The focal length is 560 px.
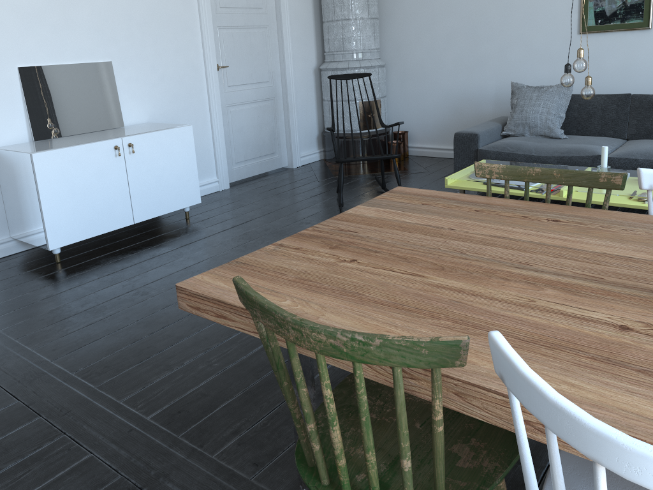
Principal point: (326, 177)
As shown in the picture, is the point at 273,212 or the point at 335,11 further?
the point at 335,11

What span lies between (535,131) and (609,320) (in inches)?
155

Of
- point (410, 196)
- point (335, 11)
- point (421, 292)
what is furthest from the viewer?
point (335, 11)

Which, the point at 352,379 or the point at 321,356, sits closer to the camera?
the point at 321,356

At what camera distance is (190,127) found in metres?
4.24

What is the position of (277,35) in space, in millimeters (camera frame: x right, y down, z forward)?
(-507, -1463, 5765)

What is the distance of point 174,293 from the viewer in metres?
3.02

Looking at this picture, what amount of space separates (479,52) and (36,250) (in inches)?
169

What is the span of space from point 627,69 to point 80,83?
446cm

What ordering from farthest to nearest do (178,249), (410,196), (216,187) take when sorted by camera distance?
(216,187), (178,249), (410,196)

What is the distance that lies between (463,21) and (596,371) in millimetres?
5209

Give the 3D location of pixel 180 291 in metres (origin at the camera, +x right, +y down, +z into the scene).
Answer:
(-0.34, 0.26, 1.30)

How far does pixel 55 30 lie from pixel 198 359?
9.05 feet

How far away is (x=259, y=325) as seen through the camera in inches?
41.0

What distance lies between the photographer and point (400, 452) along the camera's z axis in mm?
905

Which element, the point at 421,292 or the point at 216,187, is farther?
the point at 216,187

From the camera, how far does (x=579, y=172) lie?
1.74 metres

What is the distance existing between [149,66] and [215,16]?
903mm

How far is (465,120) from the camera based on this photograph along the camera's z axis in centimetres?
585

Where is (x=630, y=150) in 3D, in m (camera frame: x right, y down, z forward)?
(2.17, -0.19, 4.00)

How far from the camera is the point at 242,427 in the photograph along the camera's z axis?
1906mm

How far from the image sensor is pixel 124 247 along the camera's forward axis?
3.83m

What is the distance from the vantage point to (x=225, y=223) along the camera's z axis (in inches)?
166
